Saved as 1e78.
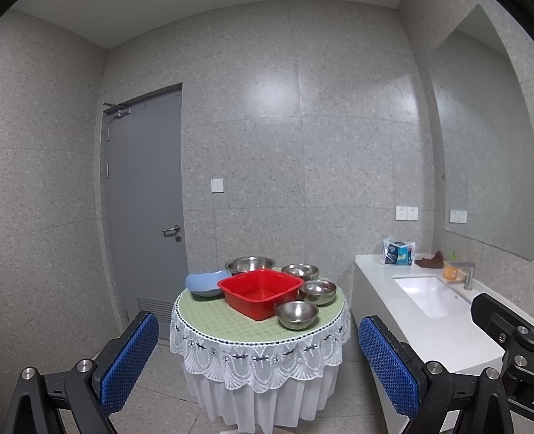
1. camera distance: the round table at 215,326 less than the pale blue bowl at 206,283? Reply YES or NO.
YES
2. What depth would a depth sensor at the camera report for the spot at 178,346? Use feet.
2.1
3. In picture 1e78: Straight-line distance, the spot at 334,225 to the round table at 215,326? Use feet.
3.5
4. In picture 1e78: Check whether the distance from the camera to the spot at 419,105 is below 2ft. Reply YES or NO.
NO
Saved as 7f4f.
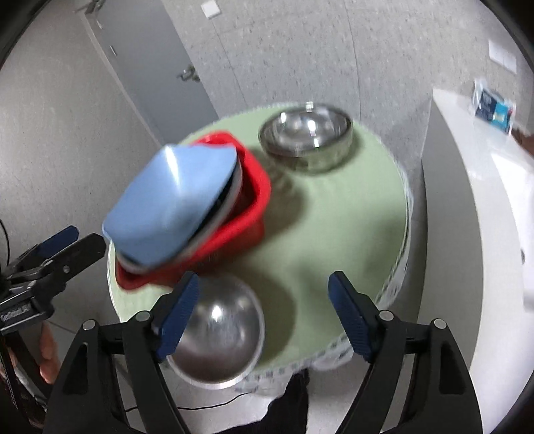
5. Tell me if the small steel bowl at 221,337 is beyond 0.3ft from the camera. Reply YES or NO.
YES
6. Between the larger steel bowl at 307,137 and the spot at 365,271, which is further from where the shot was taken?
larger steel bowl at 307,137
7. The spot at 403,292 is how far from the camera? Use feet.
2.9
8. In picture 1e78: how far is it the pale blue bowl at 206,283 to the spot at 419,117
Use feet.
5.5
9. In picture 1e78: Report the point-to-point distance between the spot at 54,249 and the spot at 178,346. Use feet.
4.7
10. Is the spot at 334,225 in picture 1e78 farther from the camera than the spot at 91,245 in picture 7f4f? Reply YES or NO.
YES
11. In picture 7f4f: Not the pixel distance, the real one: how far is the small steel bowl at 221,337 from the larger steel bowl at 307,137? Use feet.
1.0
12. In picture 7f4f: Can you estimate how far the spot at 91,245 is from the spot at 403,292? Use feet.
4.1
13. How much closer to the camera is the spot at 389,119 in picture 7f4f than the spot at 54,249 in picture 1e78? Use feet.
1.8
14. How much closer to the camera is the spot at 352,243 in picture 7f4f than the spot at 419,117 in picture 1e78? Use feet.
3.6
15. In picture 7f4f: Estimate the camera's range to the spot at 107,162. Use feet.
4.2
